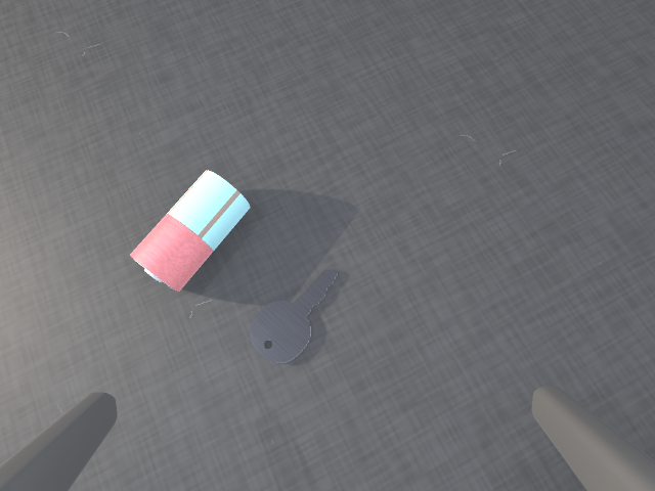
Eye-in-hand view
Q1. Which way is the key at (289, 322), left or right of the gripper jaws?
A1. Left.

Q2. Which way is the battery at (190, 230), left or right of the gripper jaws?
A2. Left.

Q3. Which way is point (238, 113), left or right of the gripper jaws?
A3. Left.

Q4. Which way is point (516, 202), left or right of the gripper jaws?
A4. Right.

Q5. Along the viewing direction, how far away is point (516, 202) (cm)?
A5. 21.5 centimeters.

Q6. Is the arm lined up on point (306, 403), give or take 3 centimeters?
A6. No.

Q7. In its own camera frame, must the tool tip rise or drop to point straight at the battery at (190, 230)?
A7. Up.

